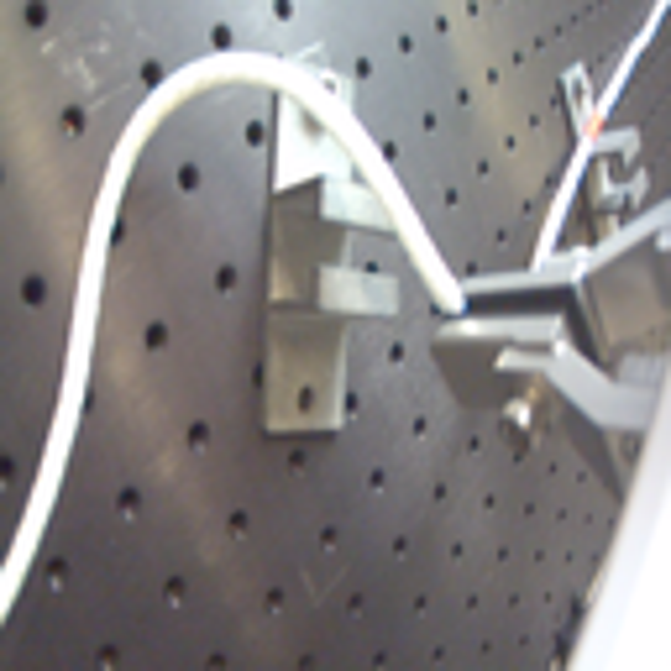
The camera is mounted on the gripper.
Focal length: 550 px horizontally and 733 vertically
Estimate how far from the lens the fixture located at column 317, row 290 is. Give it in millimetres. approx. 143 mm
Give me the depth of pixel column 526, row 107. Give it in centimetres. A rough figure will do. approx. 25 cm
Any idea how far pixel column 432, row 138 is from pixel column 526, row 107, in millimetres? approx. 74 mm
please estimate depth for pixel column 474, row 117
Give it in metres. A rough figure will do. approx. 0.22 m
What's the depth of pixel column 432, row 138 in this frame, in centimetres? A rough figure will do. approx. 21 cm
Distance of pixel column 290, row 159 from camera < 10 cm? no
